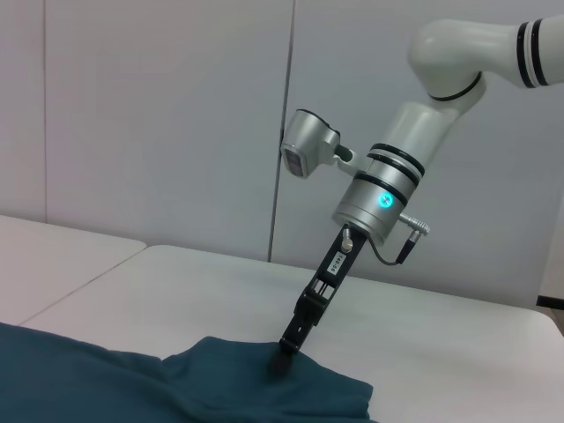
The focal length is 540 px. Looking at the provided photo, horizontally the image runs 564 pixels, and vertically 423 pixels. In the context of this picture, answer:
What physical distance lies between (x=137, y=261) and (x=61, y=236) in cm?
16.0

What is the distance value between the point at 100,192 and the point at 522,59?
0.654 metres

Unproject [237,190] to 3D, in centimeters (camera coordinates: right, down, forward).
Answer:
(-5.9, -3.8, 82.3)

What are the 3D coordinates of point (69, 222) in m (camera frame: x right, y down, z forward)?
(-0.344, 0.012, 0.900)

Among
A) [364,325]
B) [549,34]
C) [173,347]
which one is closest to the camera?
[549,34]

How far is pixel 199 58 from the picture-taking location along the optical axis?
787 millimetres

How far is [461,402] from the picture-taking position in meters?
0.505

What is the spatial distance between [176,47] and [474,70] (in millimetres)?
460

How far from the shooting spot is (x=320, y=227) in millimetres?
808

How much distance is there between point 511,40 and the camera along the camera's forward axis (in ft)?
1.496

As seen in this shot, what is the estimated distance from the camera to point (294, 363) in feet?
1.723

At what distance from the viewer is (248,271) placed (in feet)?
2.548

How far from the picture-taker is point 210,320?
618mm

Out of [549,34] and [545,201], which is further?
[545,201]

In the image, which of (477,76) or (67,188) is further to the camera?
(67,188)

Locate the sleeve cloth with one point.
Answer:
[317,388]

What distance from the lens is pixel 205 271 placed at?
76.4 cm

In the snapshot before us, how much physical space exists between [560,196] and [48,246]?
72.8 cm
